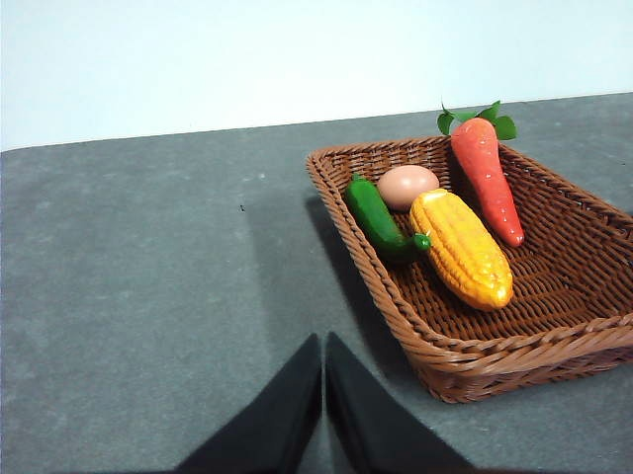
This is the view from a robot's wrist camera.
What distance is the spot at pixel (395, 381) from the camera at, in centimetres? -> 27cm.
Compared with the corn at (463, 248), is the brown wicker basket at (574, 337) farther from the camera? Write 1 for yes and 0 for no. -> 0
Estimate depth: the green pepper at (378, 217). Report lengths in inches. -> 15in.
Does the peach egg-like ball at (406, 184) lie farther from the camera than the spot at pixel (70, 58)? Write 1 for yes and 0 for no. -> 0
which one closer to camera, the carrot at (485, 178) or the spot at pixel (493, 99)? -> The carrot at (485, 178).
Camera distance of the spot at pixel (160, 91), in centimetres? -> 67cm.
